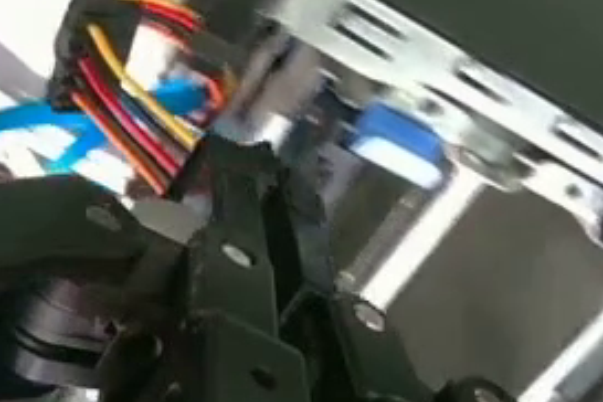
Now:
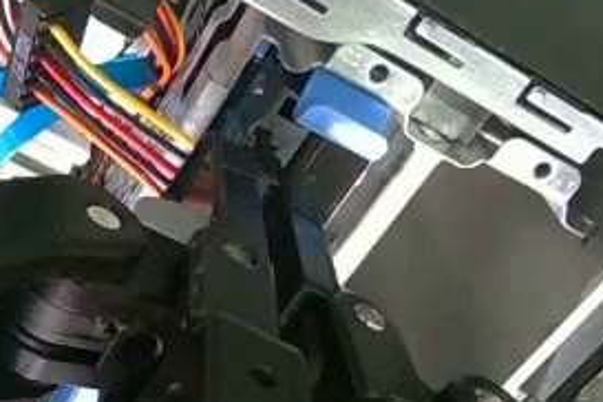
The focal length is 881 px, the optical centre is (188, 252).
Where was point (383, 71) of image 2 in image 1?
[433, 106]
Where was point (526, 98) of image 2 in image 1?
[559, 127]
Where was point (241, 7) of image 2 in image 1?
[298, 45]
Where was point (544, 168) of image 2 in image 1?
[574, 189]
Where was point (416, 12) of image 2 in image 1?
[462, 54]
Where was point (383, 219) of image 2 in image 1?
[428, 235]
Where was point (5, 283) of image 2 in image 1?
on the gripper
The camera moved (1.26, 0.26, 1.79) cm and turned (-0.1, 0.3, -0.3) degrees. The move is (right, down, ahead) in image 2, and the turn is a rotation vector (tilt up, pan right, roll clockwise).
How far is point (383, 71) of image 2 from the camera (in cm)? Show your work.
Same point in image 1: (433, 106)
Lens distortion: small
With the camera's turn undone = (433, 106) rotated by (0.1, -0.3, 0.3) degrees = (429, 106)
Parallax in x = 429 − 383 = 46 px
Pixels from centre = 429 − 188 = 241 px
Depth = (focal length × move right − pixels from centre × move ahead) / parallax = (881 × 1.26 − 241 × 1.79) / 46 = (1110.06 − 431.39) / 46 = 678.67 / 46 = 14.8 cm
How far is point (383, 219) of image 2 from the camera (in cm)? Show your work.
Same point in image 1: (428, 235)
Lens distortion: small
With the camera's turn undone = (428, 235) rotated by (0.1, -0.3, 0.3) degrees = (423, 235)
Parallax in x = 423 − 383 = 40 px
Pixels from centre = 423 − 188 = 235 px
Depth = (focal length × move right − pixels from centre × move ahead) / parallax = (881 × 1.26 − 235 × 1.79) / 40 = (1110.06 − 420.65) / 40 = 689.41 / 40 = 17.2 cm
